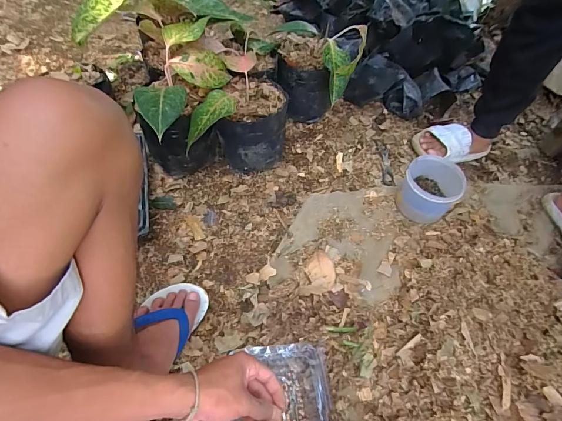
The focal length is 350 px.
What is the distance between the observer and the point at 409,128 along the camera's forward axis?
102.1cm

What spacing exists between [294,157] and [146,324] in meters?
0.525

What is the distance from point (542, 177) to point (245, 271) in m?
0.911

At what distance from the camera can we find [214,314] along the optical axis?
0.656m

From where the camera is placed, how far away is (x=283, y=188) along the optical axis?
84.6cm

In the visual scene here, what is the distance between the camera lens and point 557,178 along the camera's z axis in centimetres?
101.6

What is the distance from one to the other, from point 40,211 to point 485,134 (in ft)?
3.367

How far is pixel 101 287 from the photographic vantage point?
0.356m

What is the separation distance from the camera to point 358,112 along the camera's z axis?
100.4 cm

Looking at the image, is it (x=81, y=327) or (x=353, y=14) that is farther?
(x=353, y=14)

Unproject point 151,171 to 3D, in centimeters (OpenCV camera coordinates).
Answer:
(-31.4, -9.3, 84.2)

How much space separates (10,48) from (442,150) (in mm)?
1312

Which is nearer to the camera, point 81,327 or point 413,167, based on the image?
point 81,327

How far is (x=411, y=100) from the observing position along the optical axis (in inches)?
38.99

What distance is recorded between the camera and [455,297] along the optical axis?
647 millimetres

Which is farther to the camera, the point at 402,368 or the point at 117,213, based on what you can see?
the point at 402,368

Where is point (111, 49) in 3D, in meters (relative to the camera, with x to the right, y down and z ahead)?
(-0.544, -0.518, 1.116)

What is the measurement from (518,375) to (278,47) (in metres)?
0.823

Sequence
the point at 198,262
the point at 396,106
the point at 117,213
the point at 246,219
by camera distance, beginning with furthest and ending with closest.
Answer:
the point at 396,106, the point at 246,219, the point at 198,262, the point at 117,213

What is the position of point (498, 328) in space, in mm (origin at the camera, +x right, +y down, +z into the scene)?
(378, 205, 606)

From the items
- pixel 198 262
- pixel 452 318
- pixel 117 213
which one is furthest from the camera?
pixel 198 262

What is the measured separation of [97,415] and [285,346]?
31.0cm

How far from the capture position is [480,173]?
0.991m
